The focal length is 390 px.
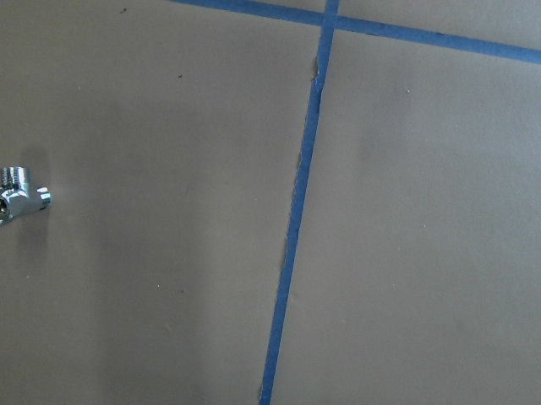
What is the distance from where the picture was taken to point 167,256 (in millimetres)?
332

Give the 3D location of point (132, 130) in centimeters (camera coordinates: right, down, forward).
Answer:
(-11.3, -5.8, 31.7)

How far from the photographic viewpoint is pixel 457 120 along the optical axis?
1.052ft

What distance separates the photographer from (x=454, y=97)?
1.043 ft

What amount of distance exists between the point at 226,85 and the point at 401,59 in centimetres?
14.2

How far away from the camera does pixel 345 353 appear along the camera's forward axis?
0.346m

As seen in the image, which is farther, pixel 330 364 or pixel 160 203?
pixel 330 364

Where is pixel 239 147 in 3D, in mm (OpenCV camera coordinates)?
(-26, -44, 320)

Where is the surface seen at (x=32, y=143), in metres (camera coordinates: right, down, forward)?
(-0.194, -0.047, 0.316)

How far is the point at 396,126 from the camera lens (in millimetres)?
320

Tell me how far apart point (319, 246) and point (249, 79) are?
15.0 cm

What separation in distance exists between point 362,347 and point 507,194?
0.181m

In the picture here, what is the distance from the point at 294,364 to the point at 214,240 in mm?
133

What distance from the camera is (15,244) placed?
0.327 m

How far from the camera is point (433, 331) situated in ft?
1.132

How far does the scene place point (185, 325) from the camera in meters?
0.340

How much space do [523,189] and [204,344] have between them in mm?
304

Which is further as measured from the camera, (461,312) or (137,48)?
(461,312)

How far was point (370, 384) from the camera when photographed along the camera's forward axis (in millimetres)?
350

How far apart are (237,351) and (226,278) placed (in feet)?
0.222

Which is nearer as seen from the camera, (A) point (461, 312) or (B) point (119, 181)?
(B) point (119, 181)
